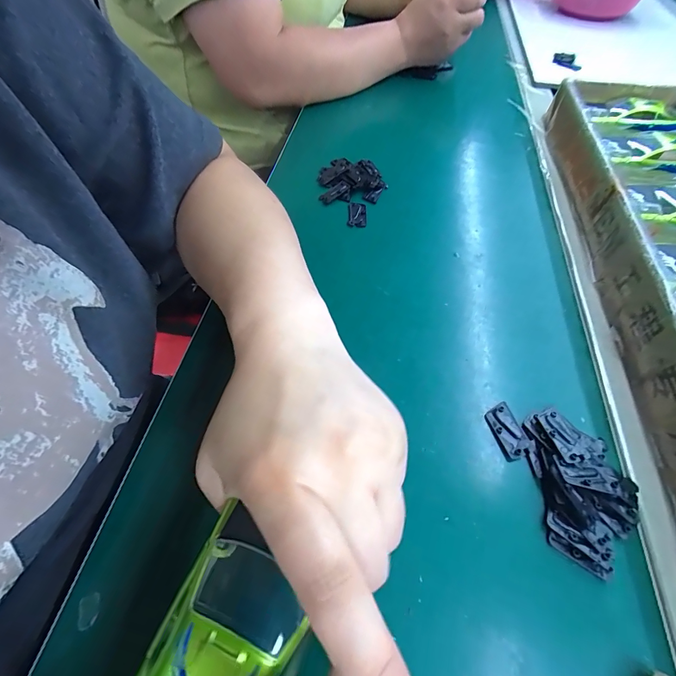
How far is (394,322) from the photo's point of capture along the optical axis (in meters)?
0.27

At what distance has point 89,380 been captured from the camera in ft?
0.66

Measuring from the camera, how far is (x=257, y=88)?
42.0 cm

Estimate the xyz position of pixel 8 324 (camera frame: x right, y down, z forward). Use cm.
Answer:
(-15.0, -0.7, 17.3)

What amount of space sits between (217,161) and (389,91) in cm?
34.6

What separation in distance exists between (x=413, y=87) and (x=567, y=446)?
0.54 m

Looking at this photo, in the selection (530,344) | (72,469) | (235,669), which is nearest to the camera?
(235,669)

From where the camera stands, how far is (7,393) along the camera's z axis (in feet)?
0.55

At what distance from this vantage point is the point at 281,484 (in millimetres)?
118

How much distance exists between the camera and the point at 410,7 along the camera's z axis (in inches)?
17.95

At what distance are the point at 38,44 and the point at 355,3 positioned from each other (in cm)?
75.6

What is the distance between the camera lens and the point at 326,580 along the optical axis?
10.1 centimetres

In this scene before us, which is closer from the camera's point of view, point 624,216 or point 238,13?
point 624,216

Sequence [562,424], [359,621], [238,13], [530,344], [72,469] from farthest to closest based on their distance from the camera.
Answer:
[238,13] → [530,344] → [562,424] → [72,469] → [359,621]

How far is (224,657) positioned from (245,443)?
0.07m

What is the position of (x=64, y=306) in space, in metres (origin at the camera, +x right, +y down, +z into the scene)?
(-0.138, -0.017, 0.189)

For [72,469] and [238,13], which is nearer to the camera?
[72,469]

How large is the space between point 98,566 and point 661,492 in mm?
325

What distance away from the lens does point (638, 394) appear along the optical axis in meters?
0.23

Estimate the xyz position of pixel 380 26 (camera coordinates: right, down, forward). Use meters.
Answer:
(0.059, -0.421, 0.449)

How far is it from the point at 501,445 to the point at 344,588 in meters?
0.16

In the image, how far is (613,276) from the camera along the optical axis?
0.27m

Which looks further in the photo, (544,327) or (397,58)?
(397,58)
